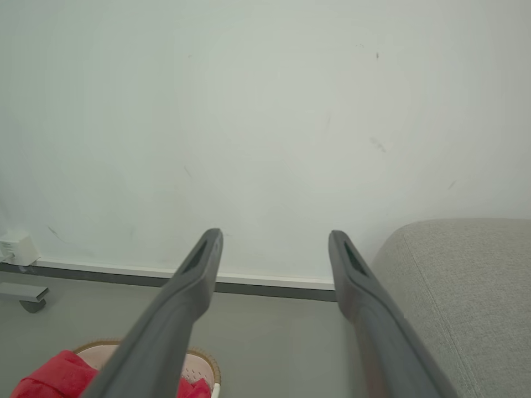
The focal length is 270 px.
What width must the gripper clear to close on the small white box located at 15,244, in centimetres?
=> I'd estimate 9.6 centimetres.
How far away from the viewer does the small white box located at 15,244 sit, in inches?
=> The camera is 30.7 inches from the small white box located at 15,244.
